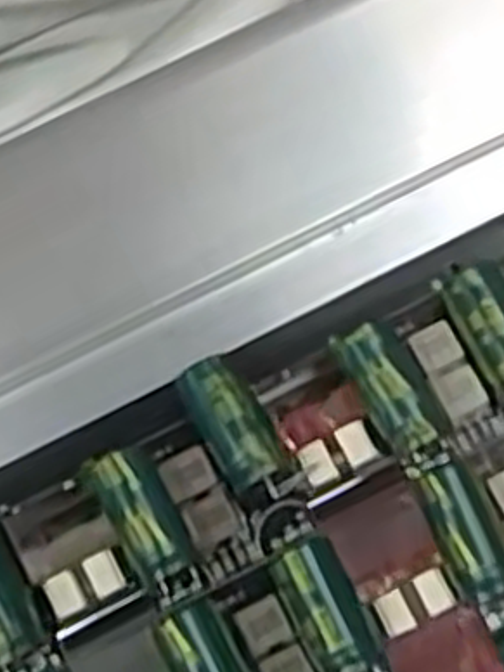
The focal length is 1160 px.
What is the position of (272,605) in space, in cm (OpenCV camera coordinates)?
(0.3, 4.0, 17.1)

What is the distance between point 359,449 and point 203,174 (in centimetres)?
25.8

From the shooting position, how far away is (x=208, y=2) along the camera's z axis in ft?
1.134

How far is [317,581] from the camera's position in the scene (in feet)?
0.551

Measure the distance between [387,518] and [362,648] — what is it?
1.03 inches

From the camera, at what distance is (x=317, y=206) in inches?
16.53

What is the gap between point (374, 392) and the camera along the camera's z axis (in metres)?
0.176

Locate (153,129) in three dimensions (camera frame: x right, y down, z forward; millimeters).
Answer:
(-34, -73, 424)

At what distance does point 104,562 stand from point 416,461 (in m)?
0.049

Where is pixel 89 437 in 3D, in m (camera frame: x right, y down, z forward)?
(-0.027, 0.017, 0.197)

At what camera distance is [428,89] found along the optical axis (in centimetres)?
40.7

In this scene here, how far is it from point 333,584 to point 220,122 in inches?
11.02

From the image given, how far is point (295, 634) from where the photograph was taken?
169 mm

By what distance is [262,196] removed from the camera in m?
0.420

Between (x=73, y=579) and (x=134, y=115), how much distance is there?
272mm

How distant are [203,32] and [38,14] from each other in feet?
0.181

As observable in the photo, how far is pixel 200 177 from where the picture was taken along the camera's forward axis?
42.3 cm

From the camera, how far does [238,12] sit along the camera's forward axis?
351 mm
